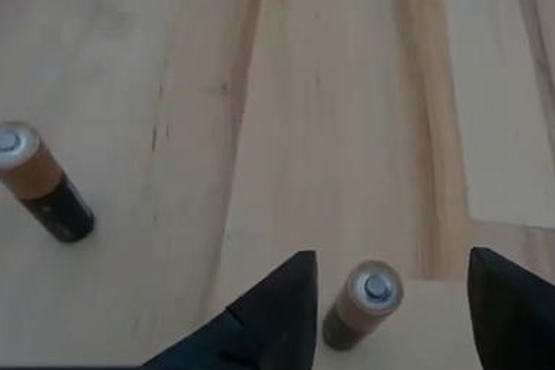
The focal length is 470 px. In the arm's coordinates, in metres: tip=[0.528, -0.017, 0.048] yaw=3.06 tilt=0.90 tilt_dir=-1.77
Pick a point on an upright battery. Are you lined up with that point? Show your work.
Upright battery: at (362, 304)
Spot straight below the gripper: (380, 276)
Gap right in the image ~ -0.004 m
Gap up in the image ~ -0.006 m
Image right, in the arm's axes = (cos(yaw), sin(yaw)) = (cos(3.06), sin(3.06)) = (-0.997, 0.082)
Image up, in the arm's axes = (-sin(yaw), cos(yaw)) = (-0.082, -0.997)
Move = gap right * image right + gap up * image up = -0.004 * (-0.997, 0.082) + (-0.006) * (-0.082, -0.997) = (0.004, 0.006) m
New position = tip + move = (0.528, -0.017) + (0.004, 0.006) = (0.532, -0.011) m
Distance to move = sqrt(0.004**2 + 0.006**2) = 0.007 m
Lined up (within 0.02 m)? 0.007 < 0.02, so yes
